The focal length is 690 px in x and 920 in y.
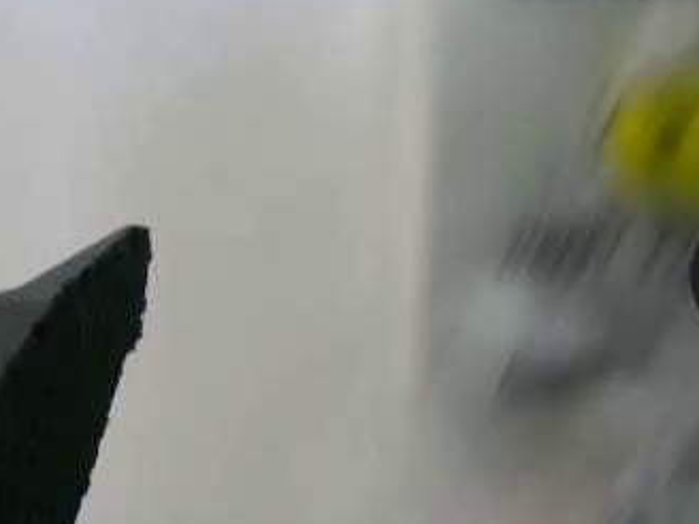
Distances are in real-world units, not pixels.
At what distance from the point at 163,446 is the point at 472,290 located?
0.24m

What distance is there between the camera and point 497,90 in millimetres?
387

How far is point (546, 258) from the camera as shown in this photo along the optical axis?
0.42 meters

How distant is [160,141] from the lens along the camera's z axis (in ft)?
1.44

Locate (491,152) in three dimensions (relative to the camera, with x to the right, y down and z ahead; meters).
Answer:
(0.082, -0.047, 0.398)

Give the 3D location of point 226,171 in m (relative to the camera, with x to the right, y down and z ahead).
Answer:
(-0.077, -0.043, 0.441)

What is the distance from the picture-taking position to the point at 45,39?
1.389 ft

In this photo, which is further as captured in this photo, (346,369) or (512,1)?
(346,369)

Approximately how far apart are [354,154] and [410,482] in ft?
0.63

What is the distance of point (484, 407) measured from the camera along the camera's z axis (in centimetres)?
44.1

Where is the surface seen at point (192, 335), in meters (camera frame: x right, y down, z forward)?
(-0.106, 0.038, 0.476)

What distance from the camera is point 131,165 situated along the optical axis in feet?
1.45

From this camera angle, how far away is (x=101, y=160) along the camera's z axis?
44.3 centimetres

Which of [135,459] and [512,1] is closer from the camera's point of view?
[512,1]

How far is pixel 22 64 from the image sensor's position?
428mm

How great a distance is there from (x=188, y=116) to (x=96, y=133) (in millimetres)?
60

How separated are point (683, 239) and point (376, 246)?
0.612 feet

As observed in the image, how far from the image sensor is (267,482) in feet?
1.67

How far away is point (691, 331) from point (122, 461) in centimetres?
39.5

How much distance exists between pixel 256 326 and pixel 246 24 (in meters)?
0.15
